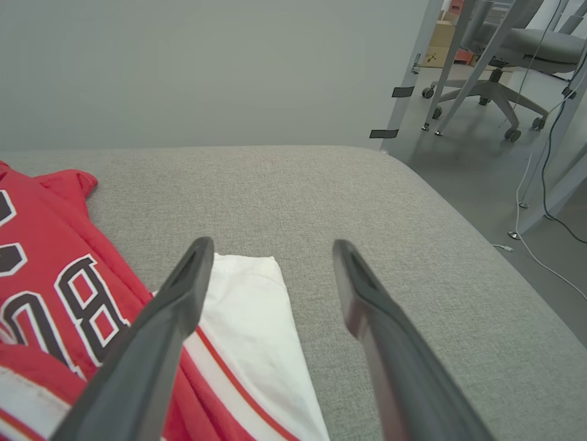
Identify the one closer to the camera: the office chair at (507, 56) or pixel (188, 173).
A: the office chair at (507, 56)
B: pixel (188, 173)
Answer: B
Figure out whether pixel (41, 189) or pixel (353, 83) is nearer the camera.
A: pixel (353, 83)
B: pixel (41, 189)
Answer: B
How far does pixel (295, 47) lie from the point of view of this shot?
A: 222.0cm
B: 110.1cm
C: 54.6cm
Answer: C
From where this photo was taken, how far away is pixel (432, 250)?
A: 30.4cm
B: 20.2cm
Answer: A
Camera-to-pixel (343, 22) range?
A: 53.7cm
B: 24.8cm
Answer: A
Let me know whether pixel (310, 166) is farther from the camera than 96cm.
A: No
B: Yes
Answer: A
